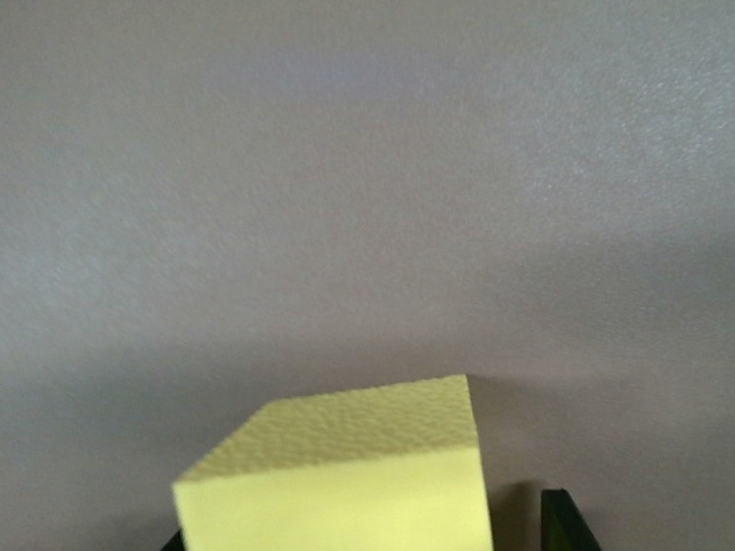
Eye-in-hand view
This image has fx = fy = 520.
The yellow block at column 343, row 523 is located 7.1 centimetres from the end effector's fingertips.
